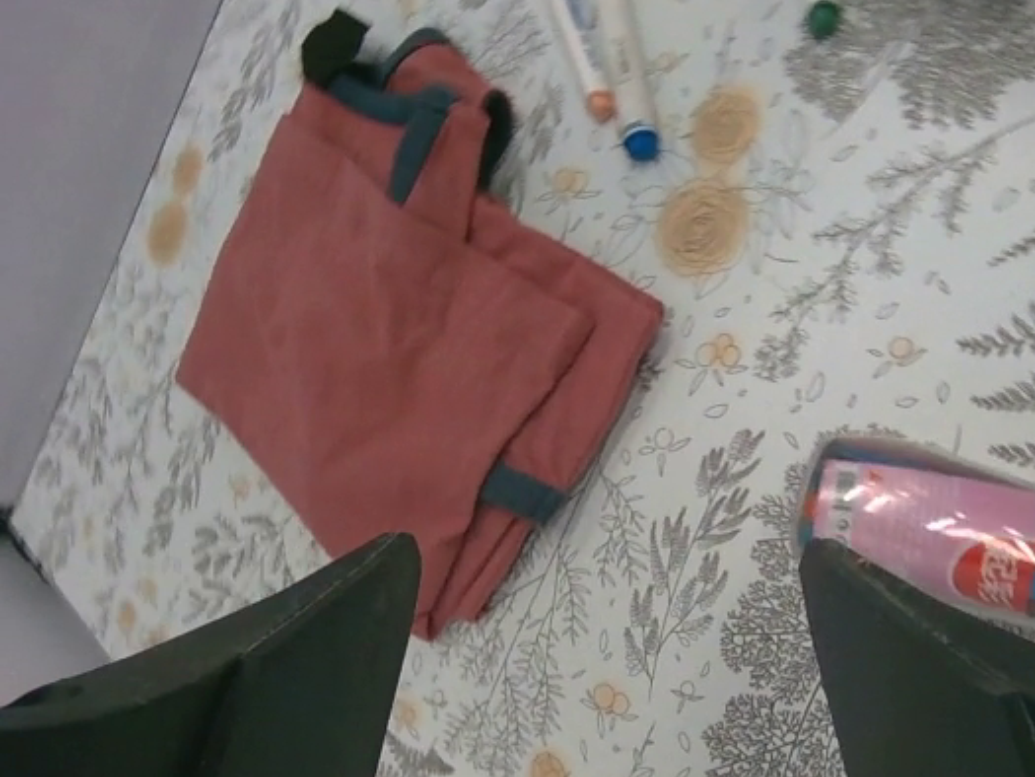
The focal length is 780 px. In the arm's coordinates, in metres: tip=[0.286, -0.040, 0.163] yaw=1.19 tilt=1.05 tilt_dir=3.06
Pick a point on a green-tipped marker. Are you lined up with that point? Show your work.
Green-tipped marker: pixel (825, 10)
Going straight down, the gripper lands at: (800, 547)
Gap right in the image ≈ 0.017 m
Gap up in the image ≈ 0.196 m
Image right, in the arm's axes = (cos(yaw), sin(yaw)) = (cos(1.19), sin(1.19)) = (0.372, 0.928)
Image up, in the arm's axes = (-sin(yaw), cos(yaw)) = (-0.928, 0.372)
Move = gap right · image right + gap up · image up = 0.017 · (0.372, 0.928) + 0.196 · (-0.928, 0.372) = (-0.176, 0.089) m
Target = tip + move = (0.286, -0.040) + (-0.176, 0.089) = (0.110, 0.049) m
Length of the move = √((-0.176)² + 0.089²) = 0.197 m
Lined up (within 0.02 m)? 0.197 ≥ 0.02, so no
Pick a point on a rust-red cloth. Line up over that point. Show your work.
Rust-red cloth: pixel (418, 363)
Going straight down, the gripper lands at: (800, 547)
Gap right in the image ≈ -0.160 m
Gap up in the image ≈ 0.079 m
Image right, in the arm's axes = (cos(yaw), sin(yaw)) = (cos(1.19), sin(1.19)) = (0.372, 0.928)
Image up, in the arm's axes = (-sin(yaw), cos(yaw)) = (-0.928, 0.372)
Move = gap right · image right + gap up · image up = -0.160 · (0.372, 0.928) + 0.079 · (-0.928, 0.372) = (-0.133, -0.119) m
Target = tip + move = (0.286, -0.040) + (-0.133, -0.119) = (0.153, -0.159) m
Length of the move = √((-0.133)² + (-0.119)²) = 0.178 m
Lined up before moving (within 0.02 m)? 0.178 ≥ 0.02, so no
